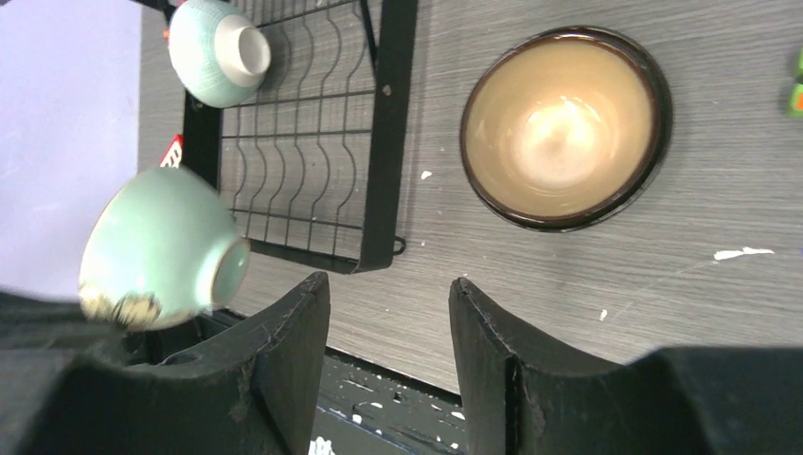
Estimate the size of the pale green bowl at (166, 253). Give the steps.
Real size ≈ 10.6 cm
Edge pixels: (145, 329), (190, 172)
Size in the image = √((190 - 145)² + (329 - 172)²) = 163 px
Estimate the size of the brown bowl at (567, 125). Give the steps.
Real size ≈ 11.5 cm
Edge pixels: (524, 44), (610, 216)
Size in the image = √((610 - 524)² + (216 - 44)²) = 192 px
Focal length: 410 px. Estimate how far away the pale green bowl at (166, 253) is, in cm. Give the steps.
Depth = focal length × real size / size in the image = 410 × 10.6 / 163 = 26.7 cm
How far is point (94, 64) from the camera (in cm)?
69.2
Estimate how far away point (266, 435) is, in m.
0.075
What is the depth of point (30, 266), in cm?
66.4
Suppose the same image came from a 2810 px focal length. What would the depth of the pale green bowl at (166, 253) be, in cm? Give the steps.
Depth = focal length × real size / size in the image = 2810 × 10.6 / 163 = 182.7 cm
